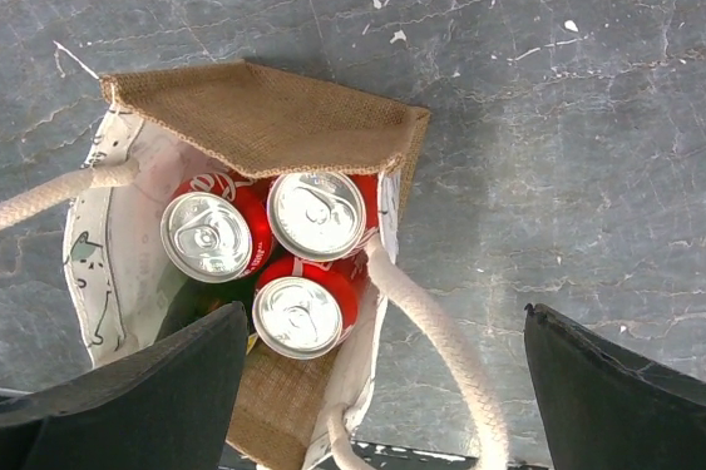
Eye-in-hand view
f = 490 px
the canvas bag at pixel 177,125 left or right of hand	left
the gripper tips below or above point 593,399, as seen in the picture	above
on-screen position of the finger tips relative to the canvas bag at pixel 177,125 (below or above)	below
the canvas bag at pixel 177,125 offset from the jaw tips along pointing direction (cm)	10
